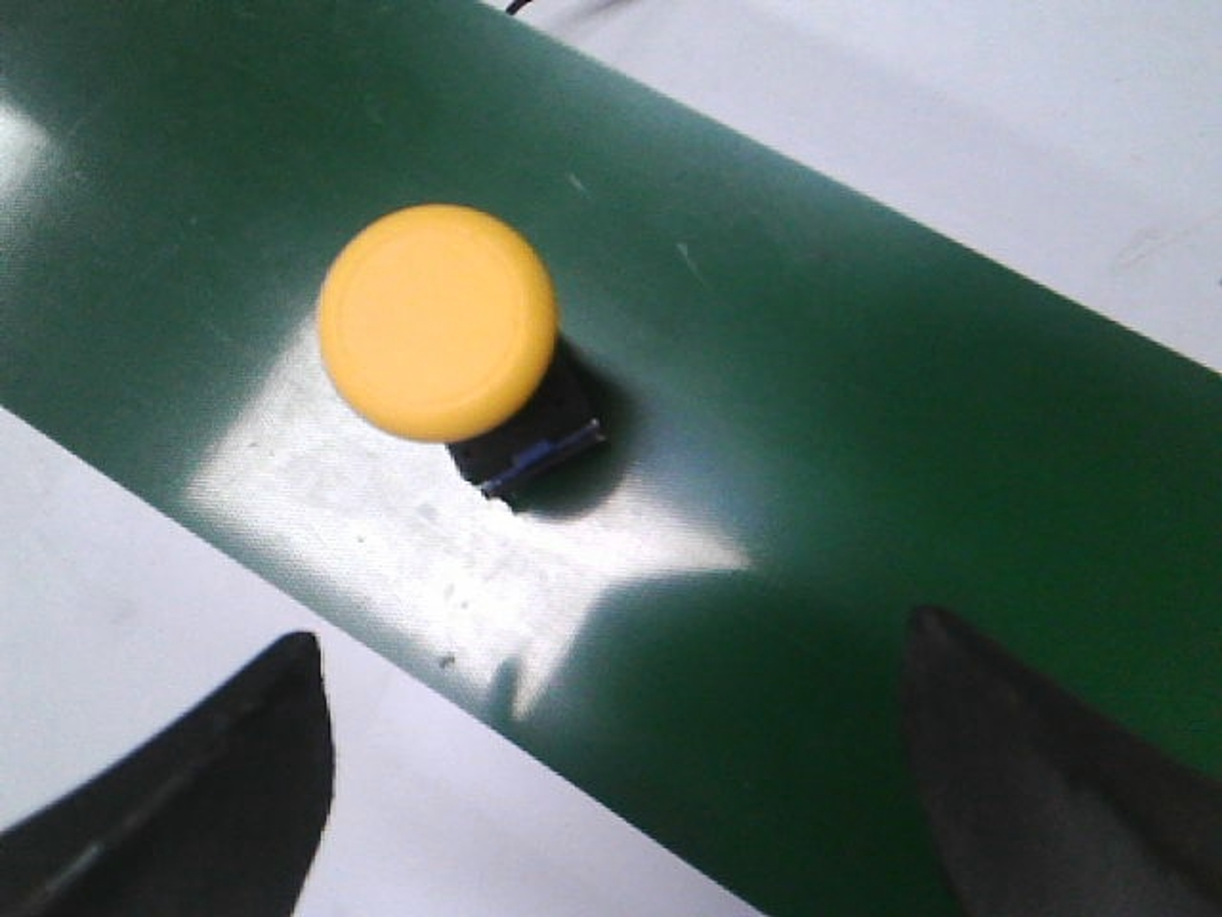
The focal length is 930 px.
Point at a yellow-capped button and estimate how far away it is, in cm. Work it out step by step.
Pixel: (440, 319)
Opposite edges: (319, 323), (556, 323)
Apparent span = 556 - 319 = 237 px
Real span: about 3.9 cm
Distance = focal length * real span / apparent span = 930 * 3.9 / 237 = 15.3 cm
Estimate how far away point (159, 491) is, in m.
0.222
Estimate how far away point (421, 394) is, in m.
0.148
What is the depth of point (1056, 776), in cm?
8.0
